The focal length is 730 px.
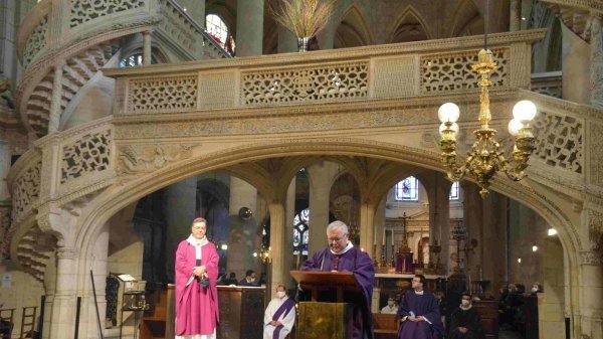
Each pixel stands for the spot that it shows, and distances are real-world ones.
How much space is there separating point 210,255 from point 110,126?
541 centimetres

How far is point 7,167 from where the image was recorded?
1547cm

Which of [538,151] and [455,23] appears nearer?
[538,151]

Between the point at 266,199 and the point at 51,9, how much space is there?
580 cm

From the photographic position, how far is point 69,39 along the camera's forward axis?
1289 cm

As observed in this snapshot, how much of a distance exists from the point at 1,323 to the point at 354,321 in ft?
29.4

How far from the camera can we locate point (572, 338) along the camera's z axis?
9.73 meters

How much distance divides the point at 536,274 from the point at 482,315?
796 centimetres

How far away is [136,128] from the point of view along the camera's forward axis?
12422 millimetres

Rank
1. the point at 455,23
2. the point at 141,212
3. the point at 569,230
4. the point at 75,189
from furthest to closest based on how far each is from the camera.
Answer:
1. the point at 455,23
2. the point at 141,212
3. the point at 75,189
4. the point at 569,230

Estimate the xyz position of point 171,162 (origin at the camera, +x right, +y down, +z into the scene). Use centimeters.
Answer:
(-215, -12, 1210)

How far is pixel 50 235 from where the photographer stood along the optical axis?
13.0 meters

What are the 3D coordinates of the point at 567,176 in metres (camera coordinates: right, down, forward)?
(3.53, 0.09, 9.73)

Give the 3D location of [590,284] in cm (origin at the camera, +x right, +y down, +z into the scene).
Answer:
(377, 149, 954)

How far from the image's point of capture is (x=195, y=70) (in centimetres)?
1229

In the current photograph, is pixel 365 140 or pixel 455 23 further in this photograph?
pixel 455 23

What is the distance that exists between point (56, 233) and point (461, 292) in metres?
8.67

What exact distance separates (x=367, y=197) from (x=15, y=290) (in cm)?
753

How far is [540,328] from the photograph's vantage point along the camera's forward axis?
1156 cm

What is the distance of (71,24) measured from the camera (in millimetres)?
13062

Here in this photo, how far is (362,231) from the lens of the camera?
15.9 meters

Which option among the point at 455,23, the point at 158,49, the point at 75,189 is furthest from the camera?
the point at 455,23

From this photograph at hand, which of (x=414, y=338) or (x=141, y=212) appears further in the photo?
(x=141, y=212)
